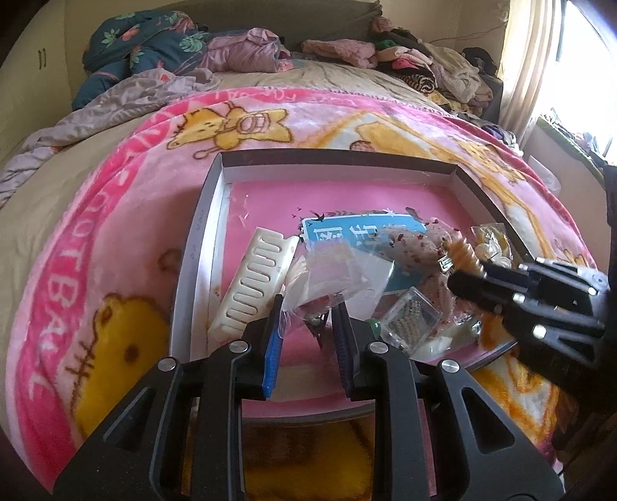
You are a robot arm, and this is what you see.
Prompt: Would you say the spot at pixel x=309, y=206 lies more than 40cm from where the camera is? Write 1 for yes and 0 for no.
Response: 0

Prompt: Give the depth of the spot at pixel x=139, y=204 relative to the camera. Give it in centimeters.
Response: 20.6cm

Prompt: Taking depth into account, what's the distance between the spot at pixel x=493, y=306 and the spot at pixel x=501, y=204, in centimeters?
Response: 30.0cm

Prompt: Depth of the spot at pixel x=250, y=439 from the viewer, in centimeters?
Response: 9.9cm

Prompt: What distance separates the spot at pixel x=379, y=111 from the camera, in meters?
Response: 0.483m

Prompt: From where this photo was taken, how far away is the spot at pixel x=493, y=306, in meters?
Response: 0.100m

